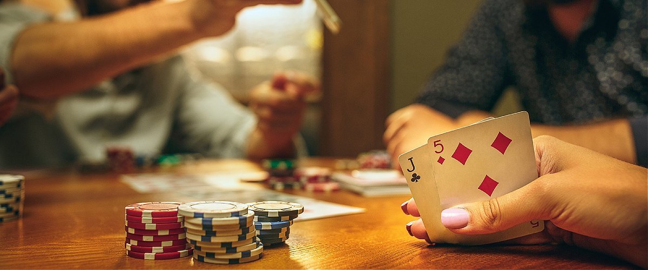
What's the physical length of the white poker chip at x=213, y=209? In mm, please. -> It's 40 mm long.
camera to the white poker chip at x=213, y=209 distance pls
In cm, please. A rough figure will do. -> It's about 37 cm away.
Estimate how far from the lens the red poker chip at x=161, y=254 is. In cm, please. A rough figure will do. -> The red poker chip at x=161, y=254 sits about 36 cm away.
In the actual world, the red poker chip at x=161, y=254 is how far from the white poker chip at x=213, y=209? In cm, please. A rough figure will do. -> Roughly 4 cm in a straight line.
